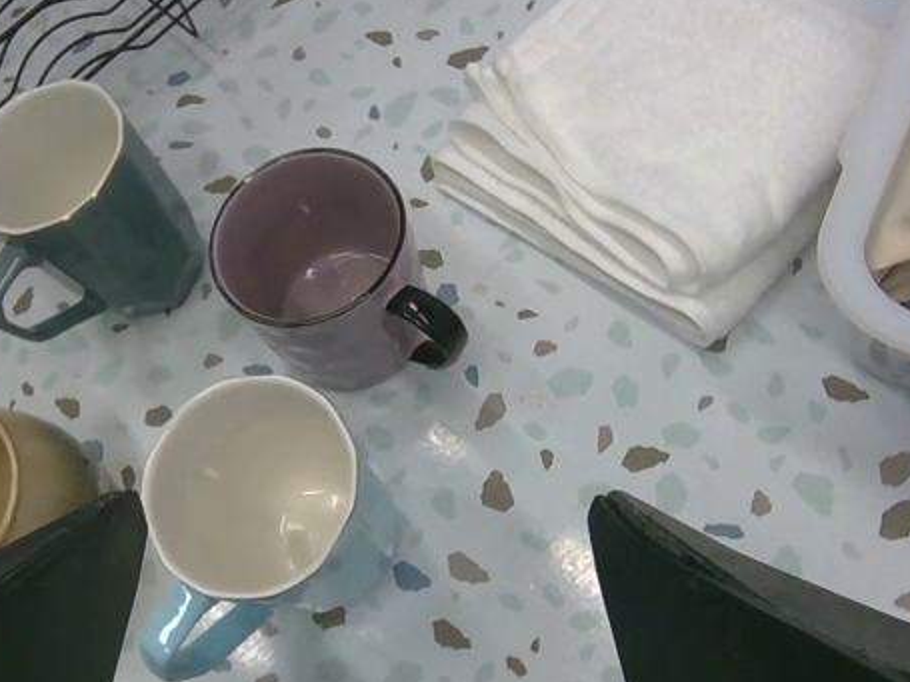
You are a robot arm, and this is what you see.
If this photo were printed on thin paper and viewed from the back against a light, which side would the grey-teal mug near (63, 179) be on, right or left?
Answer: right
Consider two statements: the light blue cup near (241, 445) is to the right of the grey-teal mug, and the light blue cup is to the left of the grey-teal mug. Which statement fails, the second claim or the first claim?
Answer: the second claim
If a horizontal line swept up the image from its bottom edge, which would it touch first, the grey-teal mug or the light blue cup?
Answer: the light blue cup
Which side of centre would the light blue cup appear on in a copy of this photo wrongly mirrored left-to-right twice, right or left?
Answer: left
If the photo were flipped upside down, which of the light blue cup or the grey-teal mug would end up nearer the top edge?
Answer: the light blue cup
